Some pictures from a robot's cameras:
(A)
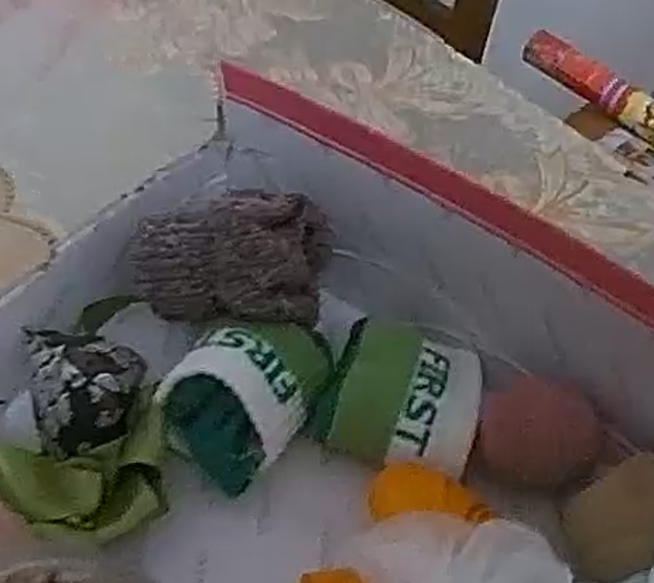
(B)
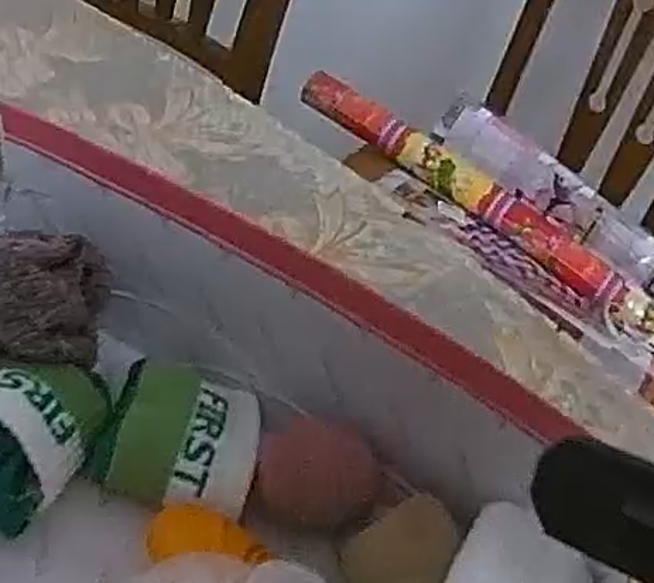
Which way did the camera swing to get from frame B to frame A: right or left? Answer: left
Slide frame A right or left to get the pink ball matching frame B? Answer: left
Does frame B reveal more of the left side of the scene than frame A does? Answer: no
